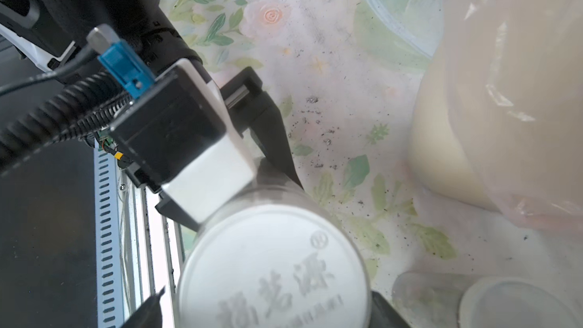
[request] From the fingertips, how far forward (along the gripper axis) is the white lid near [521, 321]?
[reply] Around 3.0 cm
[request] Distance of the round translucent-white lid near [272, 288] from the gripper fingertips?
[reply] Around 1.9 cm
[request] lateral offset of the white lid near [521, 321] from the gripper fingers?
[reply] Right: 14.1 cm
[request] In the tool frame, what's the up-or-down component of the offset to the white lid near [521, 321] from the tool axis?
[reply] Down: 5.2 cm
